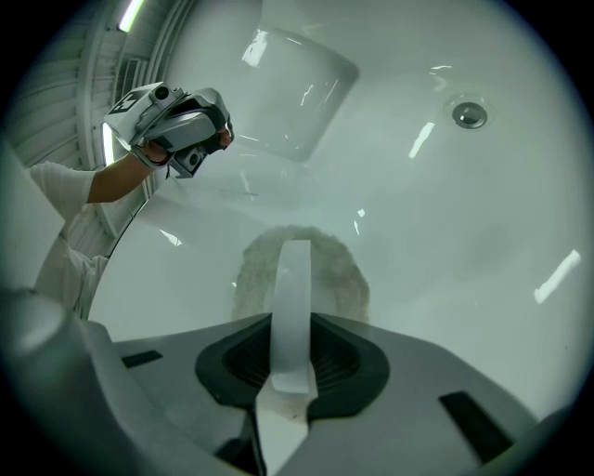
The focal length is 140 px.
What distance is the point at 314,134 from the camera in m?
0.500

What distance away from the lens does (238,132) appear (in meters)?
0.535

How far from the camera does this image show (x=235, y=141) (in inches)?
21.42

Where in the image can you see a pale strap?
(293,278)

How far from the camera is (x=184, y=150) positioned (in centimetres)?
15.7

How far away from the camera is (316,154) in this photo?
1.640ft

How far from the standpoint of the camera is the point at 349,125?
0.367 m

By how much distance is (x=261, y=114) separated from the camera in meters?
0.492
